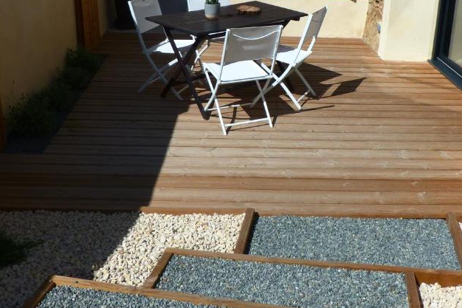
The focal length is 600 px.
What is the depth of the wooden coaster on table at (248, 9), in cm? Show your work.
Edges: (236, 8), (261, 11)
Real size ≈ 23.2 cm
Size in pixels = √((261 - 236)² + (11 - 8)²) = 25 px
Depth = focal length × real size / size in pixels = 600 × 23.2 / 25 = 556.8 cm
